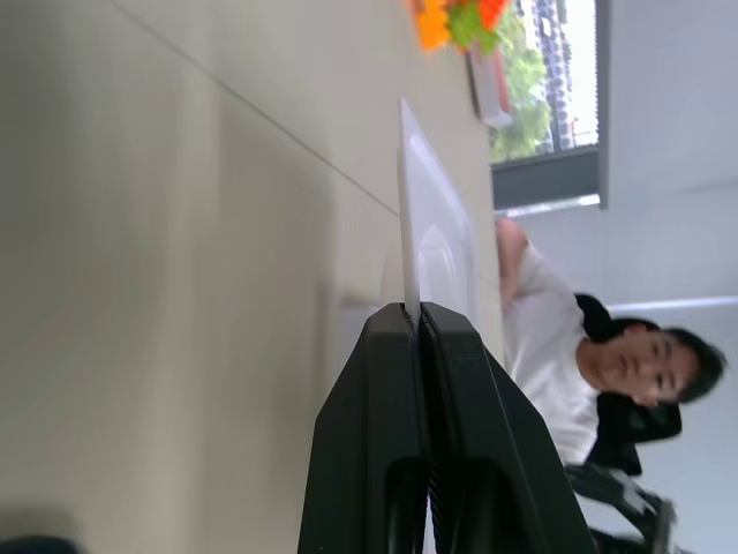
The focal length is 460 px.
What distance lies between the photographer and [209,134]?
0.165 metres

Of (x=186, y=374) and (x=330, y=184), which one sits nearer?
(x=186, y=374)

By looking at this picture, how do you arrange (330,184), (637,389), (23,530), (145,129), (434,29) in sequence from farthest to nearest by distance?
(637,389) > (434,29) > (330,184) > (145,129) > (23,530)

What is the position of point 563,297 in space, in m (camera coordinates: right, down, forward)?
(0.465, 0.043, 1.093)

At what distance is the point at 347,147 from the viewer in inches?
10.27

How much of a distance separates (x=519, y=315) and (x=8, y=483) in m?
1.030

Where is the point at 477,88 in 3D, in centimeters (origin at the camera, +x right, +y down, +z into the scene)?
(13.2, -23.5, 55.4)

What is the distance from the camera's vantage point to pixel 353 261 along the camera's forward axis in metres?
0.252

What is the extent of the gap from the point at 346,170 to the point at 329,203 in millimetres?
31

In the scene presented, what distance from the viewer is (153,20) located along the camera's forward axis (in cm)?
14.9

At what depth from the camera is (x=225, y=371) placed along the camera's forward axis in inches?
6.30

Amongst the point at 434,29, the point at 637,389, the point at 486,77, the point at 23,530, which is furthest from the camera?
the point at 637,389

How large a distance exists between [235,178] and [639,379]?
98.6 centimetres

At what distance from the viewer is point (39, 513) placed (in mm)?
104

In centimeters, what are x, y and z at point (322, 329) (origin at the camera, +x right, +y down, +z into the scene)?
(-2.3, 2.4, 21.8)

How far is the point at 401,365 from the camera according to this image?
7.0cm

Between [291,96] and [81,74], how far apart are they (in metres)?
0.105

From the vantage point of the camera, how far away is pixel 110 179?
0.422ft

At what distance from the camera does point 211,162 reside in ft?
0.541

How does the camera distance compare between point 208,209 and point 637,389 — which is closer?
point 208,209

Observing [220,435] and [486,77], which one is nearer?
[220,435]

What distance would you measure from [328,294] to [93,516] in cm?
13.3

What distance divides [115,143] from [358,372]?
0.356 feet
